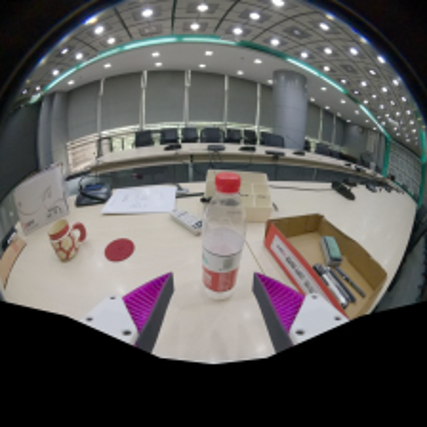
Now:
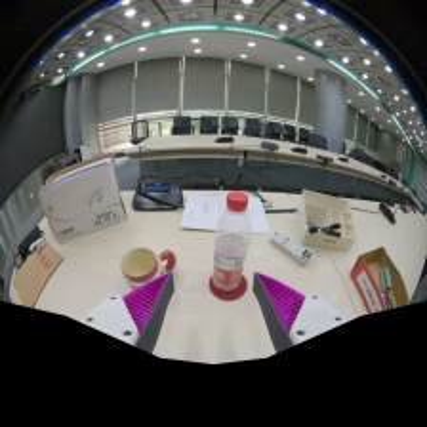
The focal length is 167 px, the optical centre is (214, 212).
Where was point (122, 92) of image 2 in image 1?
[89, 109]
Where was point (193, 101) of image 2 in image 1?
[155, 115]
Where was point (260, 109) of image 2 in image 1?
[219, 117]
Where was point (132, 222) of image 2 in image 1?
[72, 214]
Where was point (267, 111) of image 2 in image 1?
[227, 118]
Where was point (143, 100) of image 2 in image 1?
[108, 116]
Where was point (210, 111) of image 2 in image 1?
[171, 123]
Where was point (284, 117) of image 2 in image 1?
[244, 122]
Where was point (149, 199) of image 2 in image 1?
[86, 196]
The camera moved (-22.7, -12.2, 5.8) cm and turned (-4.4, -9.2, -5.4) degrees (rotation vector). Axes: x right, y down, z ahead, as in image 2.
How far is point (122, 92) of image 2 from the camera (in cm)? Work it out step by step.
Same point in image 1: (89, 109)
Lens distortion: too large to triangulate
Depth by eye ≈ 321.9 cm
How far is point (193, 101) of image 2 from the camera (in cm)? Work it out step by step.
Same point in image 1: (155, 115)
Lens distortion: too large to triangulate
Depth by eye ≈ 398.7 cm
